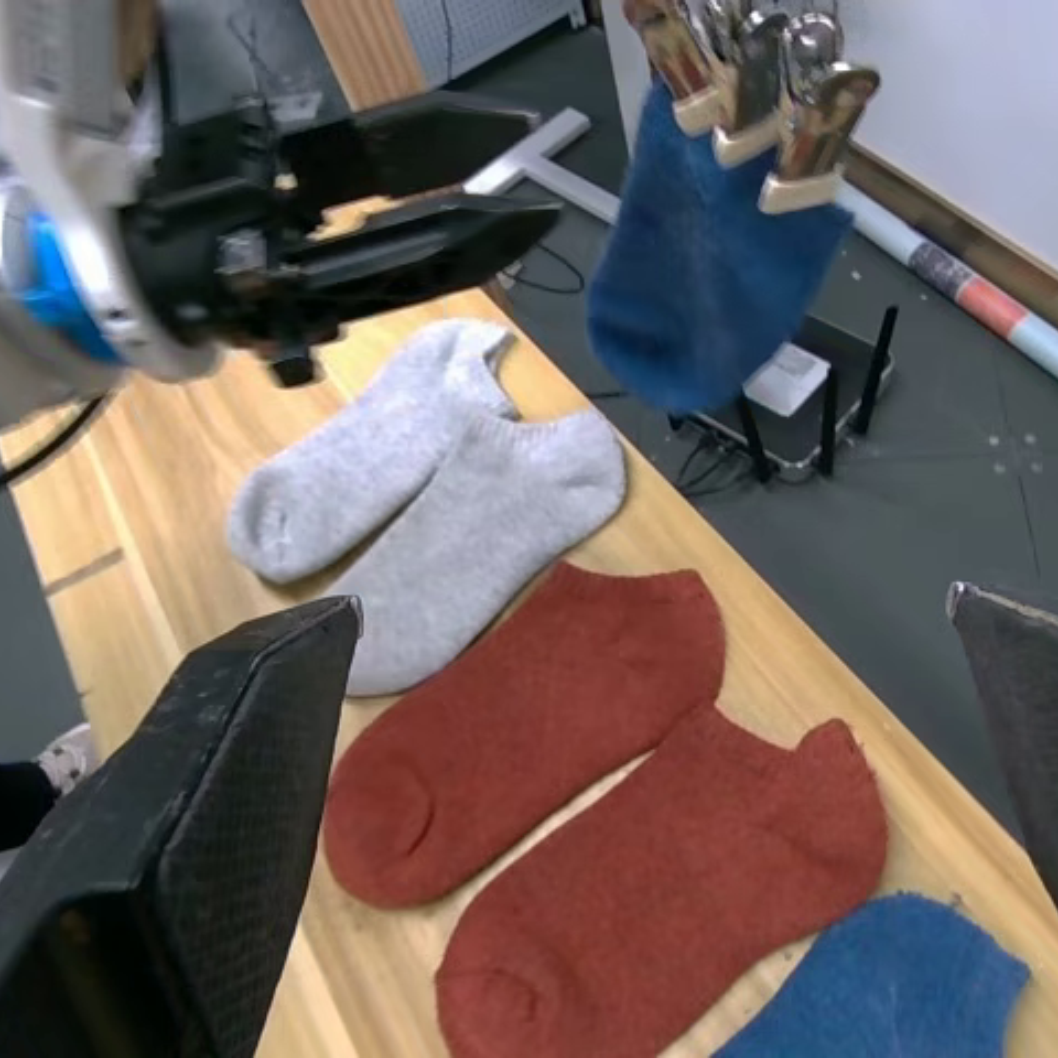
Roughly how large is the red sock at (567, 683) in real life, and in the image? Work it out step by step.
Physical span: about 20.1 cm
Endpoints: (328, 858), (705, 583)
Span in pixels = sqrt((705 - 328)^2 + (858 - 583)^2) = 467 px
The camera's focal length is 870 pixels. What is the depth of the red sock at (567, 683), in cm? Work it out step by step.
Distance from the camera = focal length * physical span / span in pixels = 870 * 20.1 / 467 = 37.4 cm
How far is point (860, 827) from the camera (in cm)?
32.5
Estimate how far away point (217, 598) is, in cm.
43.6
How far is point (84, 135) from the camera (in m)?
0.208
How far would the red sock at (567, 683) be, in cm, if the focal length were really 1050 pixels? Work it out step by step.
Distance from the camera = focal length * physical span / span in pixels = 1050 * 20.1 / 467 = 45.2 cm
